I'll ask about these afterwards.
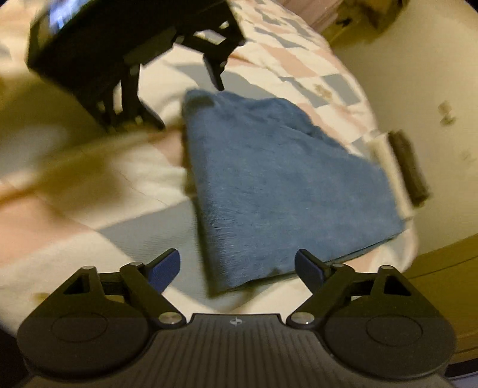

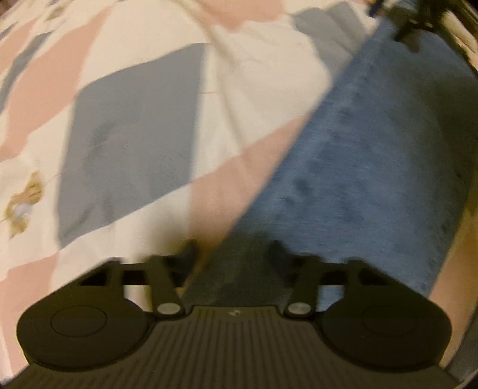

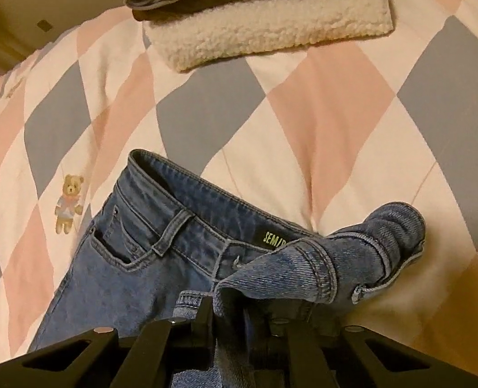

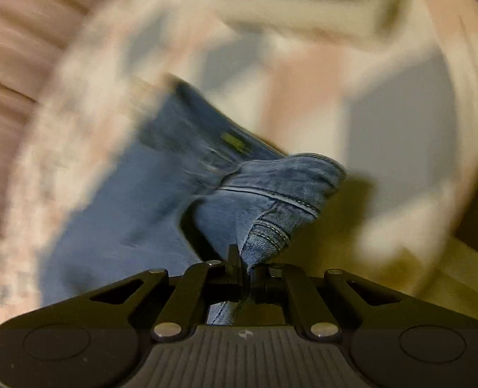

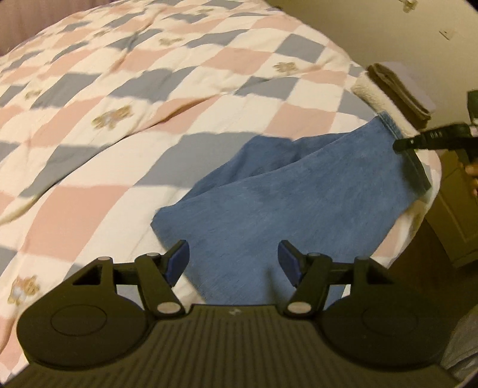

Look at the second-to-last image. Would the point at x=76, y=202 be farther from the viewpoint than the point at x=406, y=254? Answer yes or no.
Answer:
Yes
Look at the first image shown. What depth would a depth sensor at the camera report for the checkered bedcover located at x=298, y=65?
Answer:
Approx. 53.2 cm
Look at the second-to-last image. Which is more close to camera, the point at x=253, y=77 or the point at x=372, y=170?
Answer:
The point at x=372, y=170
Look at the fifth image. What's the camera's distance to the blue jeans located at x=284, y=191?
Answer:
Approx. 30.6 cm
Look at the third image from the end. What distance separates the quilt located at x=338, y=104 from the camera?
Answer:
Approx. 28.5 cm
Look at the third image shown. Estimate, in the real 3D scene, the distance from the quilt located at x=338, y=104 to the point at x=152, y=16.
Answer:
Approx. 23.4 cm
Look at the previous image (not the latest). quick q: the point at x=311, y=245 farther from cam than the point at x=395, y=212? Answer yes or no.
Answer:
Yes
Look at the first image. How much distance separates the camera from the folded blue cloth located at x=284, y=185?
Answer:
Approx. 25.0 cm
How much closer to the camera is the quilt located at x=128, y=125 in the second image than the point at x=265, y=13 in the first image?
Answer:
53.7 cm
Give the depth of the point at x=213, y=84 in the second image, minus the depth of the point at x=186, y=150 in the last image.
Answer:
-19.6 cm
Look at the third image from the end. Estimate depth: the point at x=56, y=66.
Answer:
Approx. 48.0 cm
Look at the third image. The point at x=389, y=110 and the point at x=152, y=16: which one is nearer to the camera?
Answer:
The point at x=389, y=110
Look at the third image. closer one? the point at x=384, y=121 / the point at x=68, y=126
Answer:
The point at x=384, y=121
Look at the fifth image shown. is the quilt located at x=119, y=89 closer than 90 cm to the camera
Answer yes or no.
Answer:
Yes
